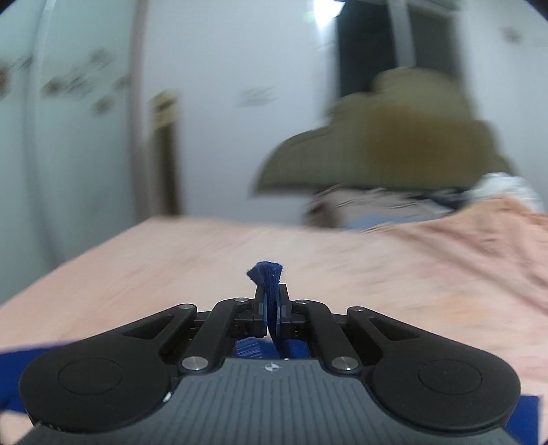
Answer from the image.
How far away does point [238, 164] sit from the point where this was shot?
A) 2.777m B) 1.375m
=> B)
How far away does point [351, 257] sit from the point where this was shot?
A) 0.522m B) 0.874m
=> A)
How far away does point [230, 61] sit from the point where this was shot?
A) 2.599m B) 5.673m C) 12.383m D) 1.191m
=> D)
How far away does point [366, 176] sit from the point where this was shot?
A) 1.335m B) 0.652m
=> A)
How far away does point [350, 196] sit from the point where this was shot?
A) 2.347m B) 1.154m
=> B)
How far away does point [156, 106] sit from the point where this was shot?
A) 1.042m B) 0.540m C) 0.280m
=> A)
